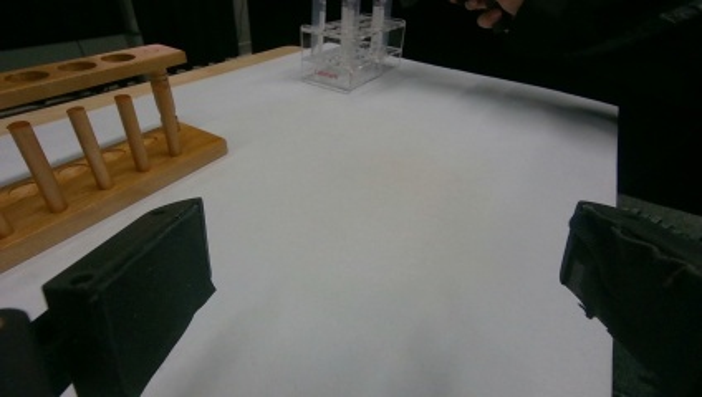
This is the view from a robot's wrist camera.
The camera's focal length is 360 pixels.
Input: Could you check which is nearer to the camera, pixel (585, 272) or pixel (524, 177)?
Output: pixel (585, 272)
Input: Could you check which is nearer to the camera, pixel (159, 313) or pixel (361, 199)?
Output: pixel (159, 313)
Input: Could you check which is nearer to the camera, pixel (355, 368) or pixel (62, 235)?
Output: pixel (355, 368)
